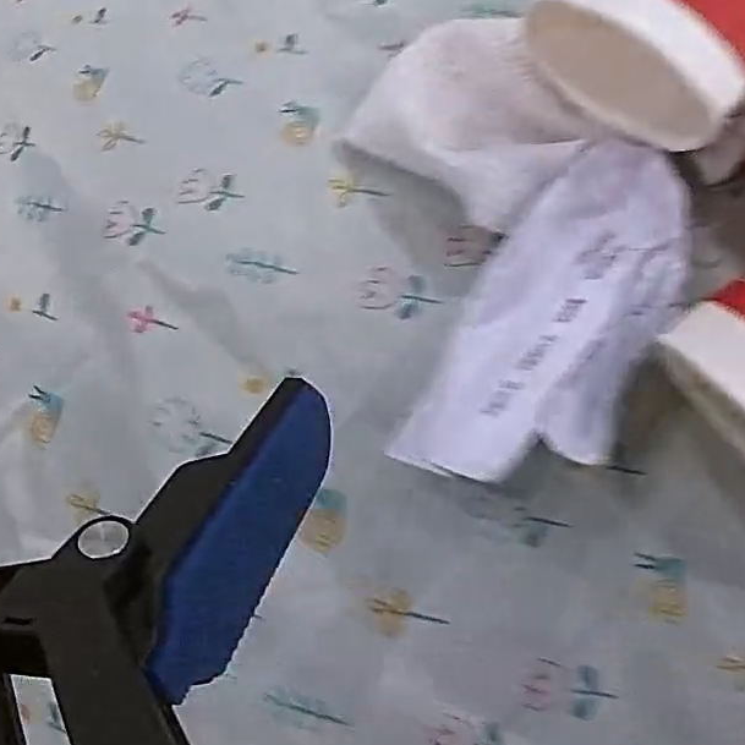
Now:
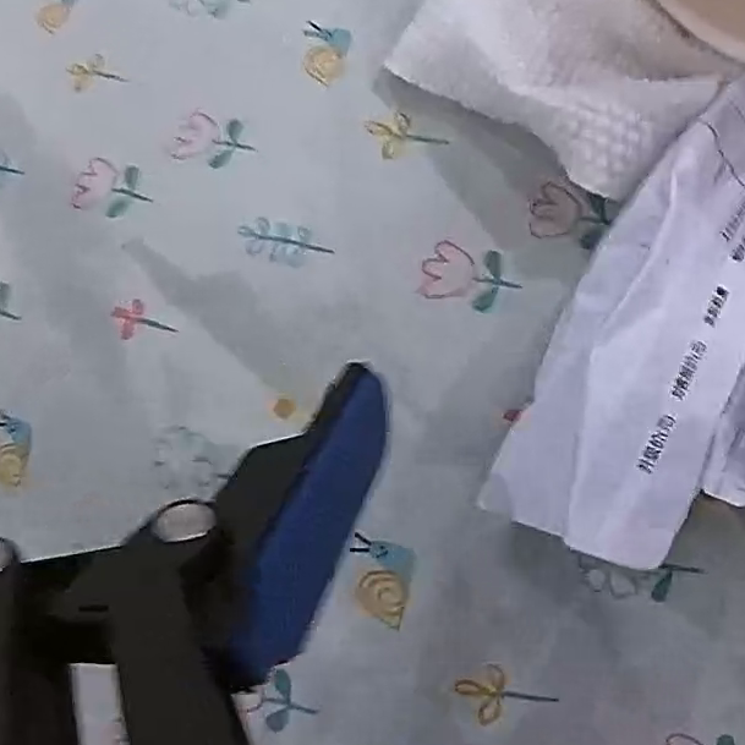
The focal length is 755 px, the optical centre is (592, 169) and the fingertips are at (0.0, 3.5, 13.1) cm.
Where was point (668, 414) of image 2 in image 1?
[529, 393]
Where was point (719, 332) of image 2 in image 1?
[571, 331]
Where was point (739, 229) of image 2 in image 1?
[596, 256]
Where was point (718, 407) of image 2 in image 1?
[569, 390]
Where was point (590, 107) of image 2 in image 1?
[485, 165]
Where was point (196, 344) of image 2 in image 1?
[191, 338]
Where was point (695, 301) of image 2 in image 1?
[551, 308]
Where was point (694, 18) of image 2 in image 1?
[578, 95]
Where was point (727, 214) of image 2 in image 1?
[585, 244]
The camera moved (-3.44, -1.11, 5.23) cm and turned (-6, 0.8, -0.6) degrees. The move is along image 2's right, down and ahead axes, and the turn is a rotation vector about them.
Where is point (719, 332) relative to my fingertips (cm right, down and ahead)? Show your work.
Match in image 1: (571, 331)
Lens distortion: small
Without the rotation = (571, 331) rotated by (6, -0.8, 0.6) degrees = (560, 250)
Shift in x = 560 - 719 = -159 px
Pixels from centre = 560 - 592 = -32 px
Depth = (focal length * move right - pixels from centre * move ahead) / shift = (755 * (-3.44) - (-32) * 5.23) / (-159) = (-2597.2 - (-167.36)) / (-159) = -2429.84 / (-159) = 15.3 cm
Right of the camera ≈ 2.7 cm
Down from the camera ≈ 3.4 cm
Offset = (right, down, depth) - fingertips = (2.7, 3.4, 15.3) - (0.0, 3.5, 13.1) = (2.7, -0.1, 2.2) cm
Between the fingers? no
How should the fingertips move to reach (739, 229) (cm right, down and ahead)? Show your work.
Match in image 1: (596, 256)
Lens distortion: small
Without the rotation = (596, 256) rotated by (6, -0.8, 0.6) degrees = (585, 177)
Shift in x = 585 - 739 = -154 px
Pixels from centre = 585 - 592 = -7 px
Depth = (focal length * move right - pixels from centre * move ahead) / shift = (755 * (-3.44) - (-7) * 5.23) / (-154) = (-2597.2 - (-36.61)) / (-154) = -2560.59 / (-154) = 16.6 cm
Right of the camera = (x - centre x) * depth / focal length = (739 - 592) * 16.6 / 755 = 3.2 cm
Down from the camera = (y - centre y) * depth / focal length = (229 - 169) * 16.6 / 755 = 1.3 cm
Offset = (right, down, depth) - fingertips = (3.2, 1.3, 16.6) - (0.0, 3.5, 13.1) = (3.2, -2.2, 3.5) cm
Between the fingers? no
